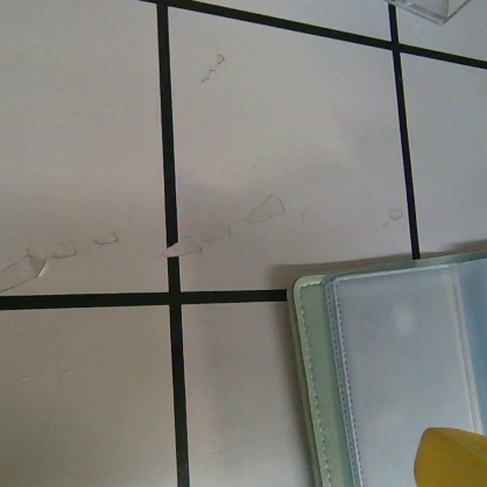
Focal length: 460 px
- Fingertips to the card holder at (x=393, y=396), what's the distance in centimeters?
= 9
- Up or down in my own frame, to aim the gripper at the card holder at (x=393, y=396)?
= down
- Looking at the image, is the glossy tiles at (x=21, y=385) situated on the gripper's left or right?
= left
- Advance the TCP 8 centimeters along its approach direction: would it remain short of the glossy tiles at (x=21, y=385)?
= no
